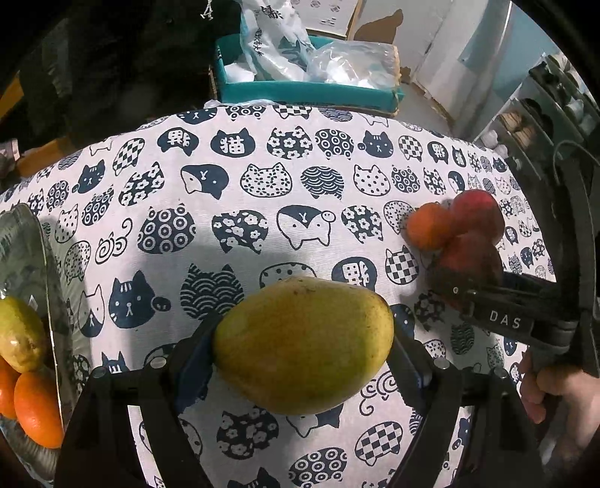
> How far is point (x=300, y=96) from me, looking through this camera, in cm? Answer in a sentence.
I'd say 30.5 cm.
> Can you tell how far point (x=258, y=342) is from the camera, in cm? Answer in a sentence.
The depth is 7.3 cm.
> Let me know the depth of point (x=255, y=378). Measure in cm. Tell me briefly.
About 7.2 cm.
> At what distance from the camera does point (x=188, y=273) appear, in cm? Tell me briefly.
Looks like 12.7 cm.
